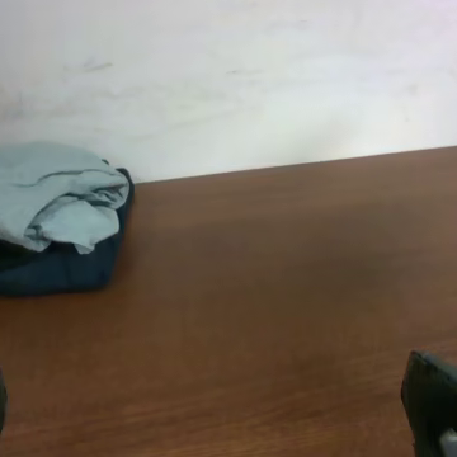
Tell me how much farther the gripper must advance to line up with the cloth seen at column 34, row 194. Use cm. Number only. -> 27.4
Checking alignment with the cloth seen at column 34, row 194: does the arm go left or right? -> left
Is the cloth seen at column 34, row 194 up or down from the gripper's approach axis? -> down
